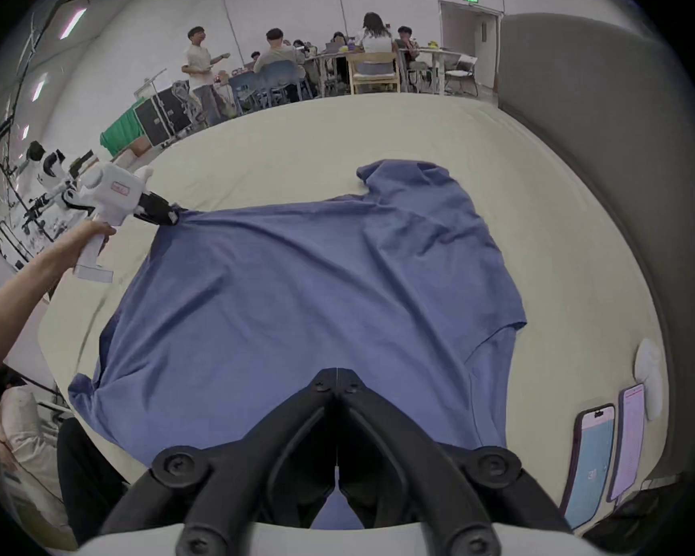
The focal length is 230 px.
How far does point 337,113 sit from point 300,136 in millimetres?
238

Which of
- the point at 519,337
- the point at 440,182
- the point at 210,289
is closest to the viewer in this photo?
the point at 519,337

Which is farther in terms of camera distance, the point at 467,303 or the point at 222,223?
the point at 222,223

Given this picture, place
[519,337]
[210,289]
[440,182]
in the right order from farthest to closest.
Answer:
[440,182] → [210,289] → [519,337]

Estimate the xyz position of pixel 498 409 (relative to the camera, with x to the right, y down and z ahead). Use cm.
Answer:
(14.9, 12.8, 16.8)

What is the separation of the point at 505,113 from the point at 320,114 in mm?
807

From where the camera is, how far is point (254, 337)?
9.54 inches

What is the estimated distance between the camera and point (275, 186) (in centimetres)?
42.3

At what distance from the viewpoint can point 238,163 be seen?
0.538 meters

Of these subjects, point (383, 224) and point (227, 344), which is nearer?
point (227, 344)

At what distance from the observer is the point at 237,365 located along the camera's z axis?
0.223m

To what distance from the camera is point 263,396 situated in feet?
0.664

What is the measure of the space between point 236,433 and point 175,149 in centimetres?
153.0

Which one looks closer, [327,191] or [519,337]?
[519,337]

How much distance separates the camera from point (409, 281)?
0.257 meters

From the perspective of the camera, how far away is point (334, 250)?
0.970 ft

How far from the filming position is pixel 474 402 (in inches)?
7.01

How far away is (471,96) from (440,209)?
14.524 feet

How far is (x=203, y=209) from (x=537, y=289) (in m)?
0.620

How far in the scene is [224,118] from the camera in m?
2.831

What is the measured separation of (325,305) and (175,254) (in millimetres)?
316

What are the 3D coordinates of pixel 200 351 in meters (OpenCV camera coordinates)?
(-0.181, 0.092, 0.235)

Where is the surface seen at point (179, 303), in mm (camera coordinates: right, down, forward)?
(-243, 37, 273)
